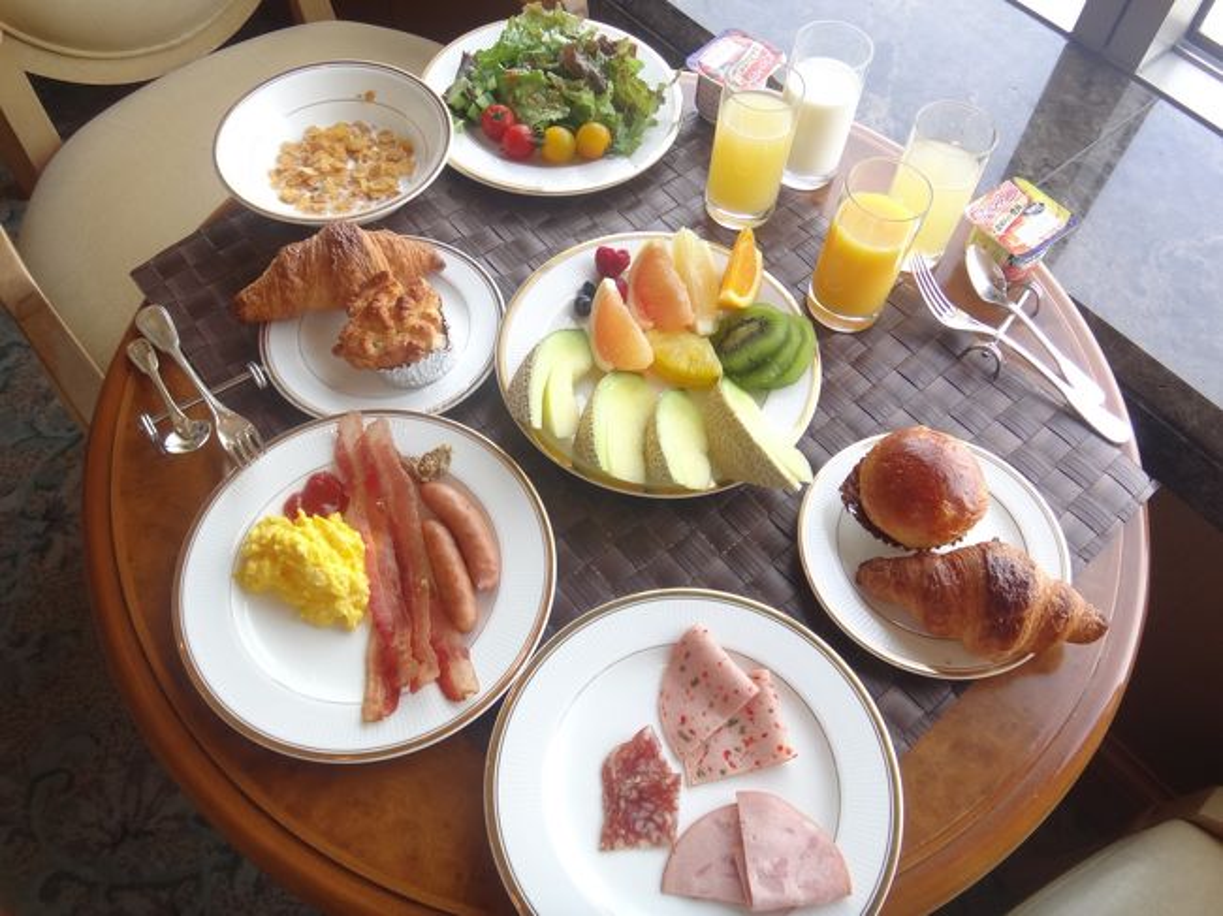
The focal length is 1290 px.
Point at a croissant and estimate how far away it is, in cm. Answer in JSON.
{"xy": [984, 599], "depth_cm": 72.0}
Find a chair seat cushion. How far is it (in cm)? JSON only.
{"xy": [160, 172], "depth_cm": 106.2}
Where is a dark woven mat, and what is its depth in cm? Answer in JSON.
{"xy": [729, 518], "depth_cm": 79.6}
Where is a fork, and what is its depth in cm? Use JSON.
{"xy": [1028, 356], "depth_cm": 86.1}
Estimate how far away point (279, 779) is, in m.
0.699
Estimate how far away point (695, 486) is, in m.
0.775
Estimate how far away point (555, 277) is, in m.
0.873
